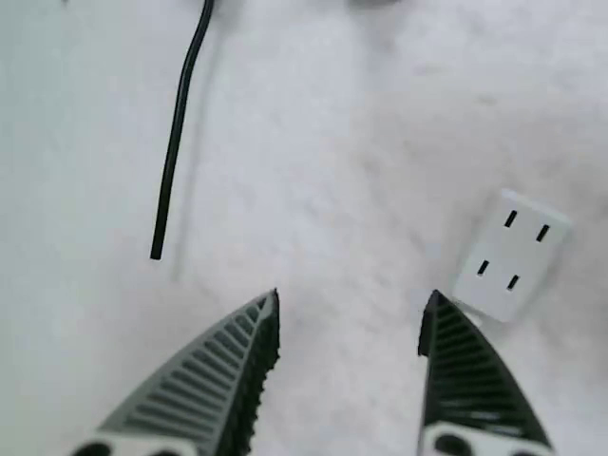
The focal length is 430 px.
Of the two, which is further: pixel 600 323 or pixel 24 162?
pixel 24 162

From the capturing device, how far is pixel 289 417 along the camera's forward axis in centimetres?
20.7

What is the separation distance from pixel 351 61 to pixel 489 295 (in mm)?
110

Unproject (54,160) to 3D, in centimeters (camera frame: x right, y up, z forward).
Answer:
(-12.0, 3.1, 21.8)

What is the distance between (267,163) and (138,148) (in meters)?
0.064

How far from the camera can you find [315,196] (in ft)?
0.618

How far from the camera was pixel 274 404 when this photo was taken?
0.683ft

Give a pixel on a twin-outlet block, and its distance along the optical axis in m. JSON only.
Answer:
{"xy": [508, 257], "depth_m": 0.172}

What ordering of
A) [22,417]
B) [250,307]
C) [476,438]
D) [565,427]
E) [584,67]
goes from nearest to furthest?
[476,438]
[250,307]
[584,67]
[565,427]
[22,417]

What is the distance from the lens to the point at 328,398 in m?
0.201

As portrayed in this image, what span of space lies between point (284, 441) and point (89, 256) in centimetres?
13.4

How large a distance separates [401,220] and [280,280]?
6.1 cm

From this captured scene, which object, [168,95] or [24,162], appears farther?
[24,162]

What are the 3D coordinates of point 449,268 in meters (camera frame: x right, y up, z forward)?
(0.064, -0.019, 0.179)

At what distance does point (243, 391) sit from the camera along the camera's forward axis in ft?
0.307

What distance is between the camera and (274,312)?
12.1 cm

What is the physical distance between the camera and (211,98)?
19.3 cm

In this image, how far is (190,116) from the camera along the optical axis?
19.6 cm
